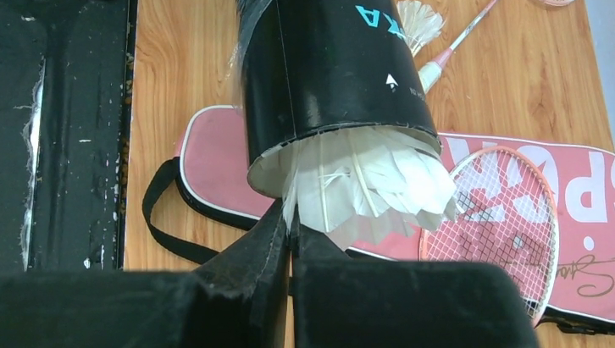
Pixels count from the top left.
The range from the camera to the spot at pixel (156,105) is 13.4 inches.
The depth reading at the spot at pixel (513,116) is 20.1 inches.
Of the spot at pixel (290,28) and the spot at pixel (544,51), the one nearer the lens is the spot at pixel (290,28).
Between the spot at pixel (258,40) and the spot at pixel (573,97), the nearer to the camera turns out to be the spot at pixel (258,40).
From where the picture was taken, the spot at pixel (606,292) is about 19.1 inches away.
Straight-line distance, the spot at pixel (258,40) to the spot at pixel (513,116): 19.7 inches.
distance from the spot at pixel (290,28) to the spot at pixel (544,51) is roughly 23.7 inches
